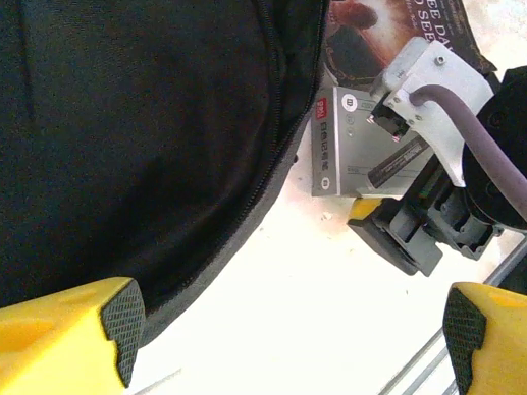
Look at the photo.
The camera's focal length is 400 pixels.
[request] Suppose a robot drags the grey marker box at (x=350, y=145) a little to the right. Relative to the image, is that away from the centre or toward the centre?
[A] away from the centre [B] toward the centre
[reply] [A] away from the centre
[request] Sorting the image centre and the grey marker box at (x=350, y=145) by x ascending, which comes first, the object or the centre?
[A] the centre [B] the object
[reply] [A] the centre
